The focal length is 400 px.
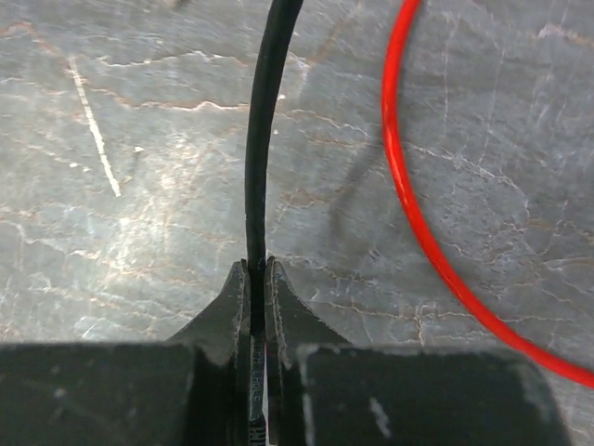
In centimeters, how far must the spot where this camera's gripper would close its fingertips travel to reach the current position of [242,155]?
5.3

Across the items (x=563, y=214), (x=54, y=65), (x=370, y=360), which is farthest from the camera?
(x=54, y=65)

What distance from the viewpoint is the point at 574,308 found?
0.162 m

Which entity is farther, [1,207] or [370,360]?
[1,207]

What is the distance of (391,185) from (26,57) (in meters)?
0.180

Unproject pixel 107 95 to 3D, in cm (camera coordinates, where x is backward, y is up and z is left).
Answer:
(-17.8, 5.9, 8.8)

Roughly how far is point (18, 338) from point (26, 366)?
0.686ft

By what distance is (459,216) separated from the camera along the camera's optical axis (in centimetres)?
16.4

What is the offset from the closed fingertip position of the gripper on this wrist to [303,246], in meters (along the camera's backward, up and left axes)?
(-0.024, 0.007, -0.016)

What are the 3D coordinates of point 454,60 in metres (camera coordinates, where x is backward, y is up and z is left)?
(-0.160, 0.062, -0.060)

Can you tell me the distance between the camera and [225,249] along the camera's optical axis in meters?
0.177

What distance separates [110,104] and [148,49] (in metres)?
0.030

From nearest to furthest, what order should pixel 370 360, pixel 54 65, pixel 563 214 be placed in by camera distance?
pixel 370 360 → pixel 563 214 → pixel 54 65

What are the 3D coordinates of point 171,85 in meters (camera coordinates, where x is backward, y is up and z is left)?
(-0.174, 0.061, 0.056)

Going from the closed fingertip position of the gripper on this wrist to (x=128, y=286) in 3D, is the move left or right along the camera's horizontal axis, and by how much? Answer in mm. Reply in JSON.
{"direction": "left", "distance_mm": 66}

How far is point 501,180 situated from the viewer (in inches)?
6.34

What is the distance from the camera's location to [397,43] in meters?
0.156

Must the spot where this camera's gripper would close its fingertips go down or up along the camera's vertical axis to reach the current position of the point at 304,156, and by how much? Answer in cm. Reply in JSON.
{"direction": "up", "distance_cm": 4.5}

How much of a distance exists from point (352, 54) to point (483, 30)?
0.160ft

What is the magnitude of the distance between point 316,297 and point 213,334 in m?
0.097

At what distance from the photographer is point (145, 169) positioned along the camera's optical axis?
0.179 meters

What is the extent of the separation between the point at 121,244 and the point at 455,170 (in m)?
0.150

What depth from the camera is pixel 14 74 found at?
0.601ft

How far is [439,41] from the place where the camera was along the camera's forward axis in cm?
16.0

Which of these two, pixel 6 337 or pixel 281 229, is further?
pixel 6 337

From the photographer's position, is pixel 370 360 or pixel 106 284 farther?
pixel 106 284

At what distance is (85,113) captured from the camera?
18.0 centimetres
